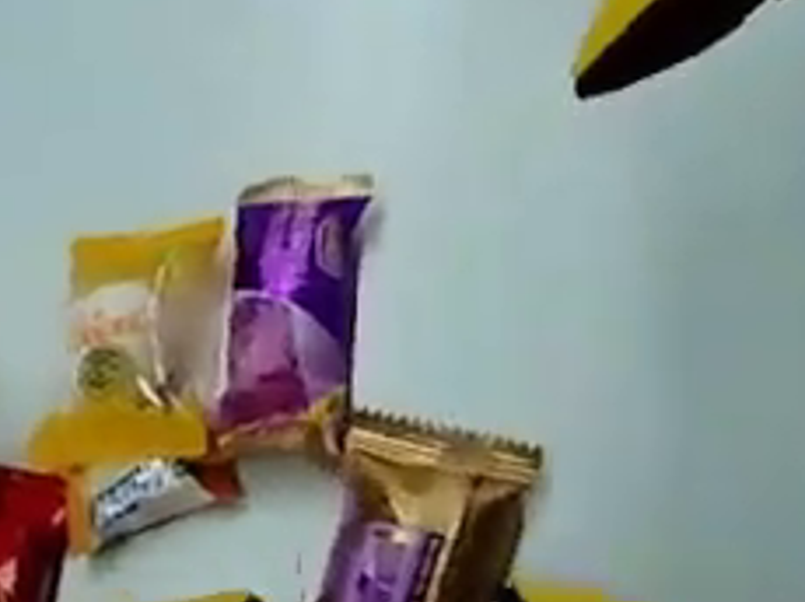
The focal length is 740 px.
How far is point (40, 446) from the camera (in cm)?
16.6
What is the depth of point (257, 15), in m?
0.279
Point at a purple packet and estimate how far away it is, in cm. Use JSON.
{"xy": [292, 334], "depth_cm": 16.6}
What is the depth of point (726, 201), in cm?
19.2
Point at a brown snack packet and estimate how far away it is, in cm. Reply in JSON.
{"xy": [439, 495], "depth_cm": 14.1}
